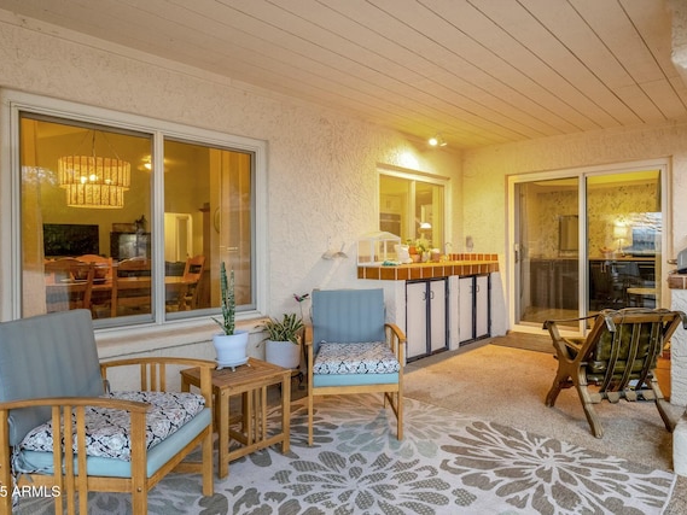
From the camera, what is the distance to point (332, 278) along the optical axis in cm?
452

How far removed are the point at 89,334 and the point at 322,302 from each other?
5.32 feet

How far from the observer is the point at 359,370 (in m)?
2.86

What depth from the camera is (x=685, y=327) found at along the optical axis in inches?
108

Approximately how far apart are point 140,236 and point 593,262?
193 inches

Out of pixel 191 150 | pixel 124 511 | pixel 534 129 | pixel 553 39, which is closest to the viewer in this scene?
pixel 124 511

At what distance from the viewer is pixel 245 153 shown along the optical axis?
3991 millimetres

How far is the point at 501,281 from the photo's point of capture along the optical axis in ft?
19.5

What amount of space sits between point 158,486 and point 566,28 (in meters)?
3.43

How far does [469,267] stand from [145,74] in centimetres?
377

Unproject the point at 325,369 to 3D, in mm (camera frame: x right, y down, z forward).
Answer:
(-109, 689, 2847)

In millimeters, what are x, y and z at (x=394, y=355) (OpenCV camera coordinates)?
(335, 644, 3041)

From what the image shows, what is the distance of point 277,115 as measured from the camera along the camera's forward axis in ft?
13.2

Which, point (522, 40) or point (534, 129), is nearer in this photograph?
point (522, 40)

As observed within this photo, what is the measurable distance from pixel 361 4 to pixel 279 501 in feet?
8.44

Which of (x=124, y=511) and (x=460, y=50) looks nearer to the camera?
(x=124, y=511)

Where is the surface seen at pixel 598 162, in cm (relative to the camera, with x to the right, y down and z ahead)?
(291, -109, 519)

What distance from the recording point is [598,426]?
2834 mm

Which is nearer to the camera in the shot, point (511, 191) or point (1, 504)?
point (1, 504)

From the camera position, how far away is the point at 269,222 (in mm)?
3978

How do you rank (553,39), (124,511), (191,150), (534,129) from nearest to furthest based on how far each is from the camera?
(124,511), (553,39), (191,150), (534,129)

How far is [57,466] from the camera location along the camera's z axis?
179 cm

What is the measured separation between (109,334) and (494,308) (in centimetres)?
444
